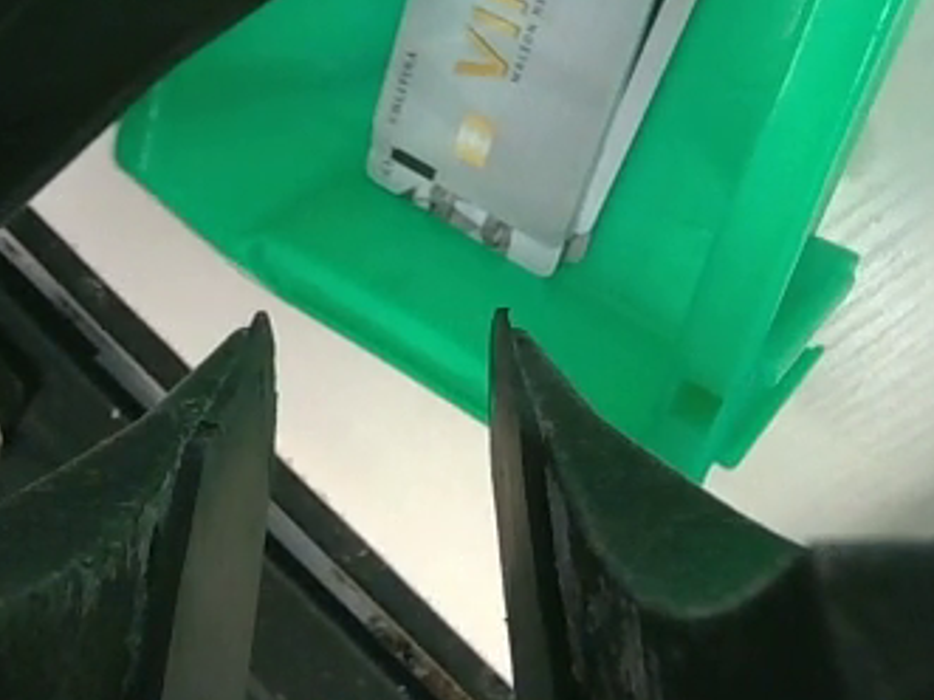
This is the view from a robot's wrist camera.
From the viewpoint of this photo, the credit cards is 10 inches away.
